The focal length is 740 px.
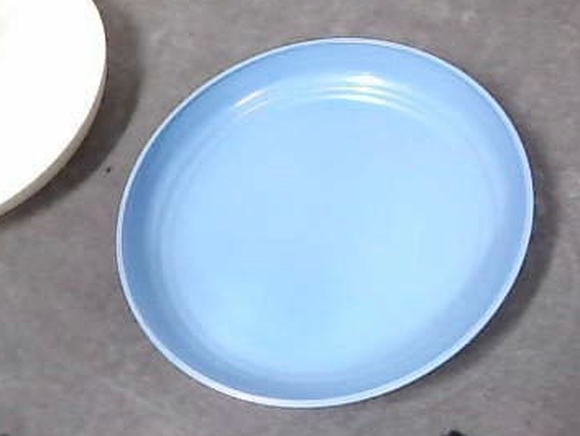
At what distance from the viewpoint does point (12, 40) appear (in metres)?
0.486

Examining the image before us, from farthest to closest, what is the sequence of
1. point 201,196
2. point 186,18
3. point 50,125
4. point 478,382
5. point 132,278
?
point 186,18
point 50,125
point 201,196
point 132,278
point 478,382

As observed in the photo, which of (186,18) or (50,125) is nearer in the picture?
(50,125)

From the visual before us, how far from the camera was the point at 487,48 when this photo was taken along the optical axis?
41.7 cm

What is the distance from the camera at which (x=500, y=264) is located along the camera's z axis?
0.336m

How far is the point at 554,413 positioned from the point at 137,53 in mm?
317

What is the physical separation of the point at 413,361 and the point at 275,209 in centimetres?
11.1

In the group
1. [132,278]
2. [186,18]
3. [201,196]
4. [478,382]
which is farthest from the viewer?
[186,18]

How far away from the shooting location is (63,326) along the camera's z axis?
1.262 feet

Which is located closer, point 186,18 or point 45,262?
point 45,262

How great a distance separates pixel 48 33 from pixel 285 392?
288 millimetres

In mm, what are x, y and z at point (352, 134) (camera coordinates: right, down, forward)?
(32, -44, 398)

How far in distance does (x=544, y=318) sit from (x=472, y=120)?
0.102 m

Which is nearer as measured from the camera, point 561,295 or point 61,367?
point 561,295

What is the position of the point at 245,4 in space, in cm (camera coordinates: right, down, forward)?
(-2.8, -13.1, 47.0)

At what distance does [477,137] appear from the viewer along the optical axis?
0.373 meters

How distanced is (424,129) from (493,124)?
0.119 ft

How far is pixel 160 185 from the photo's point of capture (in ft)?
1.302

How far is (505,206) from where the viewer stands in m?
0.351

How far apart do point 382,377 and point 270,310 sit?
0.067 meters

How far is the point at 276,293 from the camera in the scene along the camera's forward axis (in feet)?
1.193

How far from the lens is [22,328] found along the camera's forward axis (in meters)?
0.389

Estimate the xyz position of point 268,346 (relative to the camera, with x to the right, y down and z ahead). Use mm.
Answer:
(-10, 61, 350)
